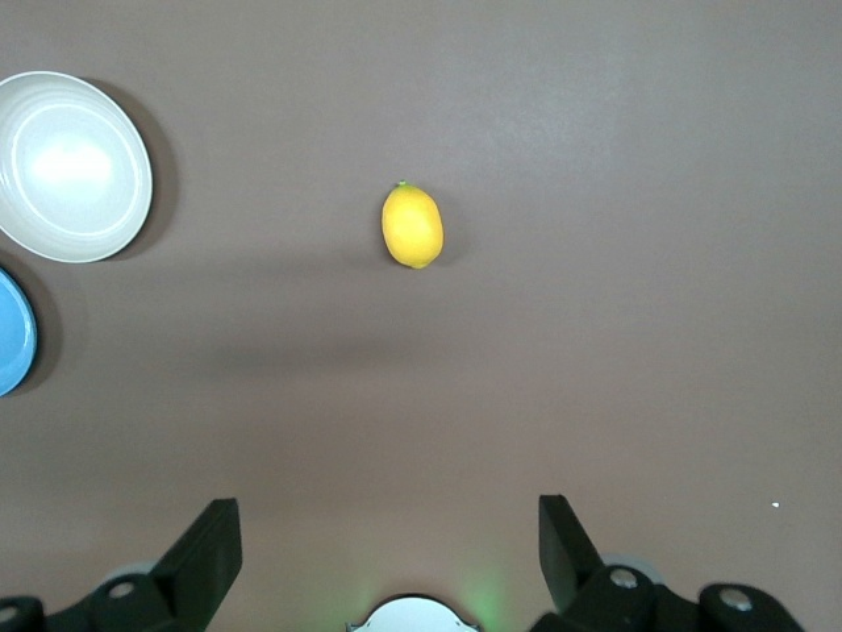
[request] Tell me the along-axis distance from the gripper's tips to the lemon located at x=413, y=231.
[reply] Roughly 367 mm ahead of the tips.
